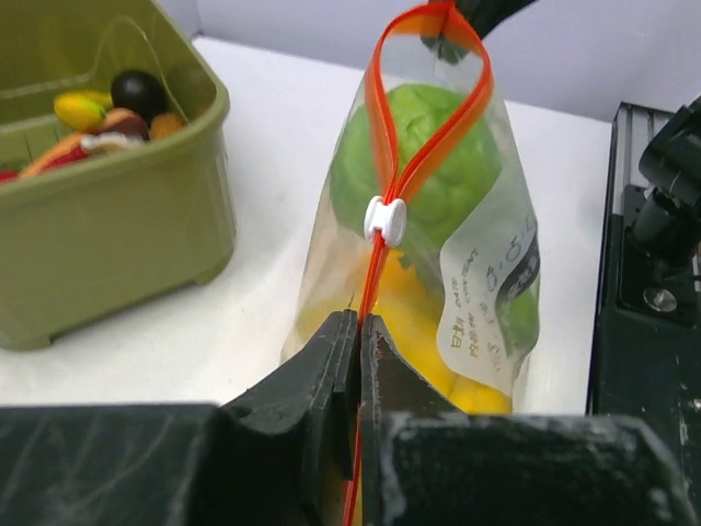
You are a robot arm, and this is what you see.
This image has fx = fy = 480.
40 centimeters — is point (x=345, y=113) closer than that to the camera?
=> no
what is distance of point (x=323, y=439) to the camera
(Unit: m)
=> 0.073 meters
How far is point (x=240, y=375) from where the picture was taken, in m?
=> 0.393 meters
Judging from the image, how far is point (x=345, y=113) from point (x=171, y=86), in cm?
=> 22.7 centimeters
